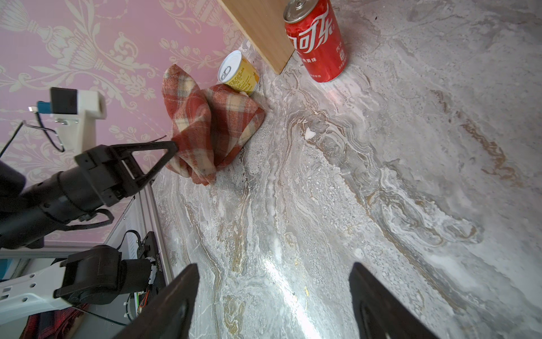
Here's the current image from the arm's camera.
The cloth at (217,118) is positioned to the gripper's left.
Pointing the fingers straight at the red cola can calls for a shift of 5.3 centimetres to the right and 12.3 centimetres up.
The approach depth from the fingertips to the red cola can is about 23.3 centimetres.
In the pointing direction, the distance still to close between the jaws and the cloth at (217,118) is 33.5 centimetres.
